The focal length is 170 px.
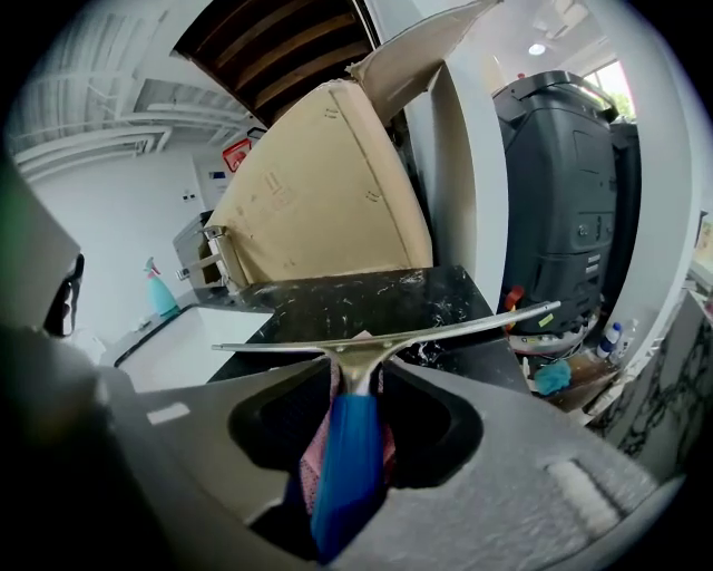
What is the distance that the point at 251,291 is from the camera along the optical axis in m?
0.362

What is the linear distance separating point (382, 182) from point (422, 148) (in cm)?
118.7

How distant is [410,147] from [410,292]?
214.2 centimetres

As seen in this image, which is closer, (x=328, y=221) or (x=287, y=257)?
(x=328, y=221)

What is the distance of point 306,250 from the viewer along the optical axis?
0.307 m

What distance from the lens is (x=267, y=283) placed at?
38.2cm

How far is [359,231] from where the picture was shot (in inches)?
10.11

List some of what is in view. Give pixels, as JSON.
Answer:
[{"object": "pink cloth", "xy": [315, 461]}, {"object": "blue handle", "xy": [351, 447]}]

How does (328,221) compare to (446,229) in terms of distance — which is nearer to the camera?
(328,221)

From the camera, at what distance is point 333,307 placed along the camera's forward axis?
223 mm

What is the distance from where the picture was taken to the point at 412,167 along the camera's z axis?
1.485 metres

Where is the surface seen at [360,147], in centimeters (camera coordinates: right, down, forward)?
(0.3, -16.8, 18.0)

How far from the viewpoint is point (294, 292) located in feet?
0.971

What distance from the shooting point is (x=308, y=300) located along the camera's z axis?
0.257 meters

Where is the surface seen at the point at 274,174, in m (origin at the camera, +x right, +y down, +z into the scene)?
(-0.133, -0.171, 0.228)

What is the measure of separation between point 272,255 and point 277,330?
205 mm

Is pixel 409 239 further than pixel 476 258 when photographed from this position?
No

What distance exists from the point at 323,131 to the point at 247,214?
22.4 cm
